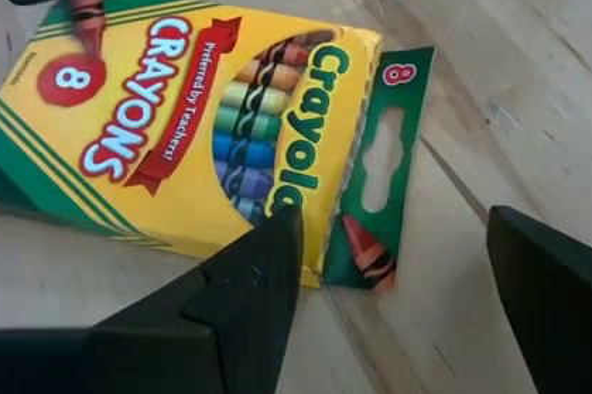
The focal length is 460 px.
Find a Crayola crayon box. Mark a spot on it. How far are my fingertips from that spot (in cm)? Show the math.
Where the fingertips would meet: pixel (407, 233), depth ≈ 10.9 cm
Crayola crayon box: pixel (168, 124), depth ≈ 11.4 cm
Ahead = object depth - fingertip depth = 11.4 - 10.9 = 0.5 cm
Right of the fingertips ≈ -5.9 cm
Down from the fingertips ≈ -2.6 cm
Distance = √(ahead² + right² + down²) = √(0.5² + (-5.9)² + (-2.6)²) = 6.5 cm
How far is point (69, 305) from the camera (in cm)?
11.4
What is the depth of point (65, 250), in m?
0.119
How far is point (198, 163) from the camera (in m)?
0.110
